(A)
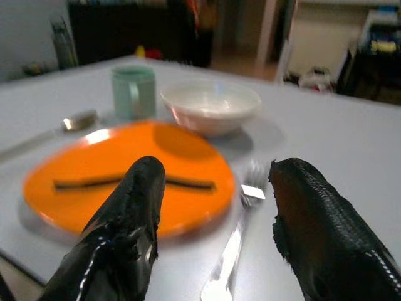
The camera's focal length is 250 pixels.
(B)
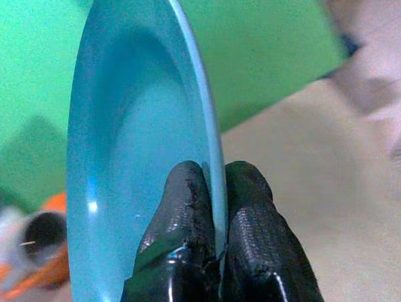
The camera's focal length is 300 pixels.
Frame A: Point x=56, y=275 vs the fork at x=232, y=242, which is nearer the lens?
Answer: point x=56, y=275
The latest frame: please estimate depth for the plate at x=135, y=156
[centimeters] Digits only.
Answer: 17.0
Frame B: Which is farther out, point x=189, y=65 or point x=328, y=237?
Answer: point x=328, y=237
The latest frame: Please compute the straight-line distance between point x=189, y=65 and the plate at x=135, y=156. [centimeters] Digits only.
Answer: 10.2
